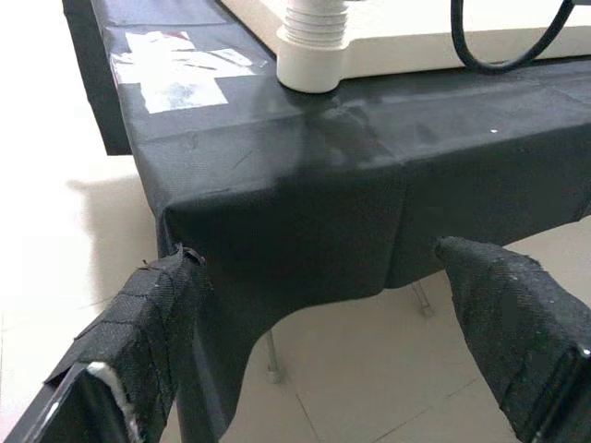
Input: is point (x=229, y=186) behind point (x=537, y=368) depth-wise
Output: yes
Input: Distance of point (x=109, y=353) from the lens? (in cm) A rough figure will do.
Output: 6 cm
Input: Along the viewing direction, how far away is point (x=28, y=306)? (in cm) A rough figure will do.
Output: 86 cm
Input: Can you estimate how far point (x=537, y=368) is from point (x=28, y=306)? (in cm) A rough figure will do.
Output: 104 cm
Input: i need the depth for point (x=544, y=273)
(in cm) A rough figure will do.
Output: 8 cm
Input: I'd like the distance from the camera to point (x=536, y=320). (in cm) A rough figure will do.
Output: 7 cm
